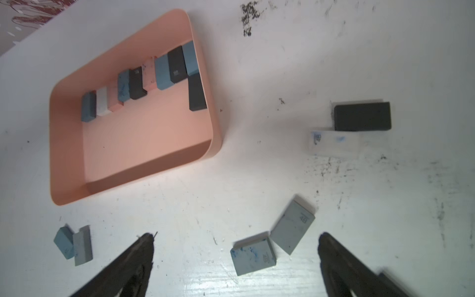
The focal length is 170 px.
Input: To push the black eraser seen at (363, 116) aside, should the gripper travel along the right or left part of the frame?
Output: right
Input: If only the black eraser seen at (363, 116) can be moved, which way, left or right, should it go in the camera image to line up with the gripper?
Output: left
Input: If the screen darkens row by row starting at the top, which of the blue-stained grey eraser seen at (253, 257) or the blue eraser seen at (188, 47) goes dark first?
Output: the blue eraser
